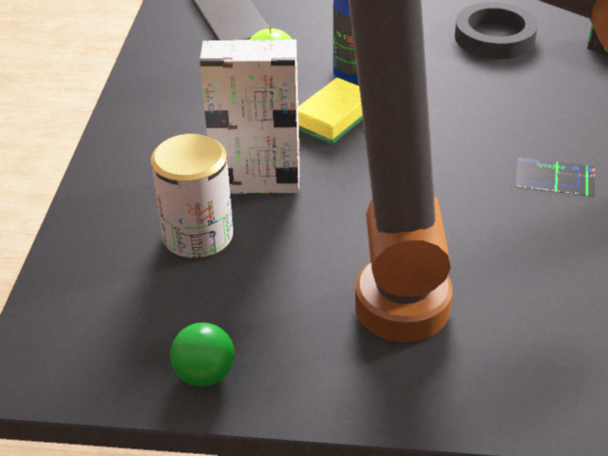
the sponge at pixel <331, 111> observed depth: 117.1 centimetres
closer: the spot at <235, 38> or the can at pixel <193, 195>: The can at pixel <193, 195>
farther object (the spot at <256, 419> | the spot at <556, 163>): The spot at <556, 163>
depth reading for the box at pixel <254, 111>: 103.0 centimetres
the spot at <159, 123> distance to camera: 120.6 centimetres
